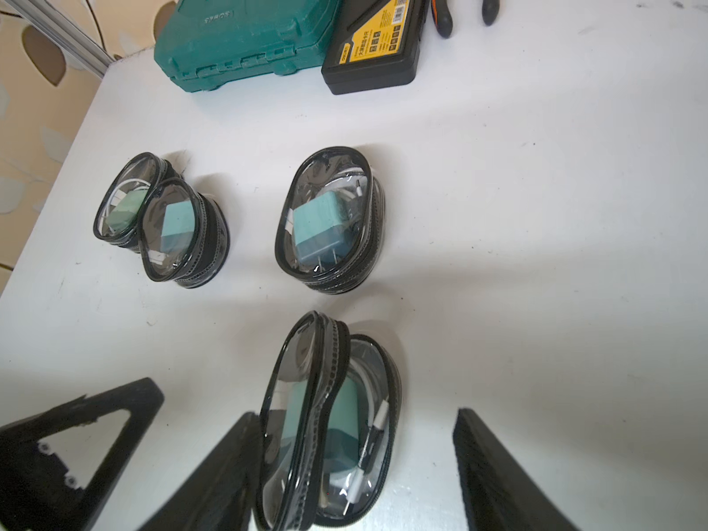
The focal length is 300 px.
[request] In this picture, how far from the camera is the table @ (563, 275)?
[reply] About 0.183 metres
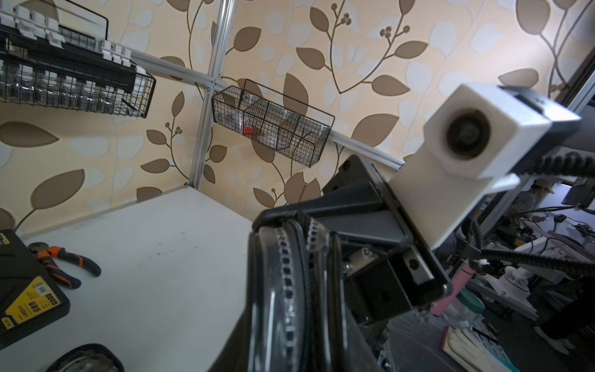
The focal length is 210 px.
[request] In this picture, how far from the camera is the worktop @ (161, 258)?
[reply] About 0.537 metres
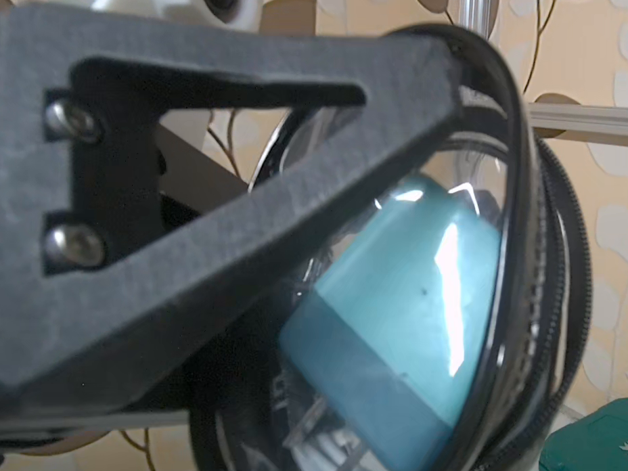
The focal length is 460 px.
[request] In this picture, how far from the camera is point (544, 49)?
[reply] About 0.625 metres
